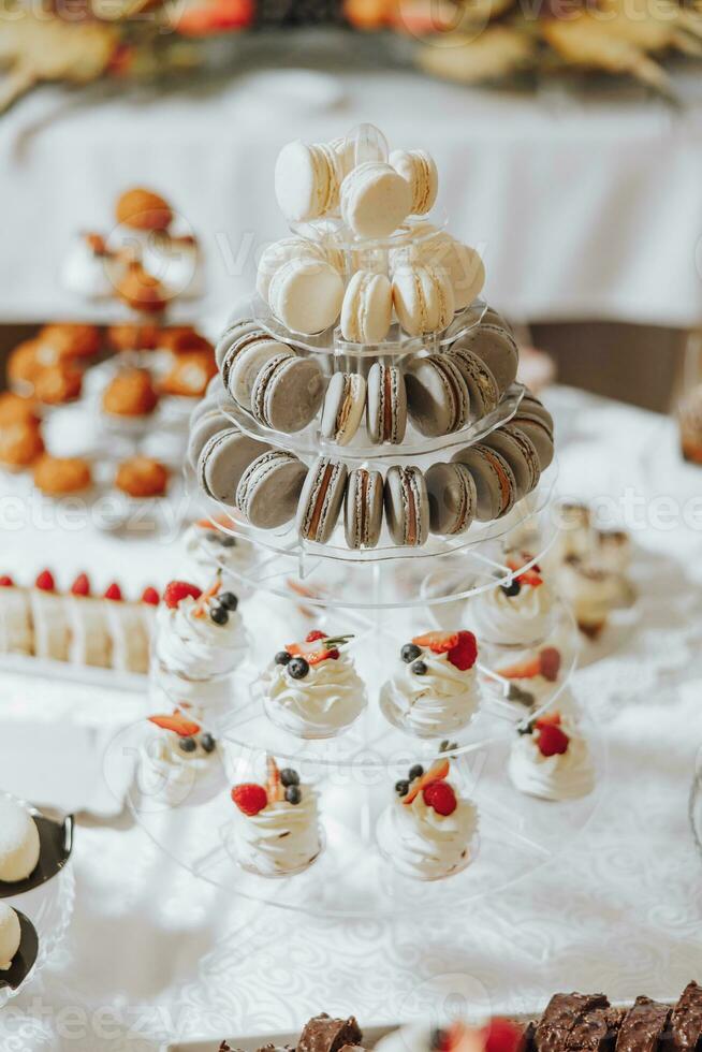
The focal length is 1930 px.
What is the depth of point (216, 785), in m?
1.114
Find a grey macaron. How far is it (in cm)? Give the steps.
Position in the image: (321, 499)
Opposite edges: (310, 540), (331, 458)
Size in pixels = √((331 - 310)² + (540 - 458)²) = 85 px
Real size ≈ 4.2 cm
Depth = focal length · real size / size in pixels = 1930 · 4.2 / 85 = 95.4 cm
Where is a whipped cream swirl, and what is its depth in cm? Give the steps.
Position in the image: (316, 697)
Opposite edges: (268, 702), (365, 691)
Size in pixels = √((365 - 268)² + (702 - 691)²) = 98 px
Real size ≈ 5.2 cm
Depth = focal length · real size / size in pixels = 1930 · 5.2 / 98 = 102.4 cm
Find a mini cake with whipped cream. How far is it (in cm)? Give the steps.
Position in the image: (276, 823)
Opposite edges: (272, 757), (278, 876)
Size in pixels = √((278 - 272)² + (876 - 757)²) = 119 px
Real size ≈ 6.6 cm
Depth = focal length · real size / size in pixels = 1930 · 6.6 / 119 = 107.0 cm
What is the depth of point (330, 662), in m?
1.034
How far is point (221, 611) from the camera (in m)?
1.089
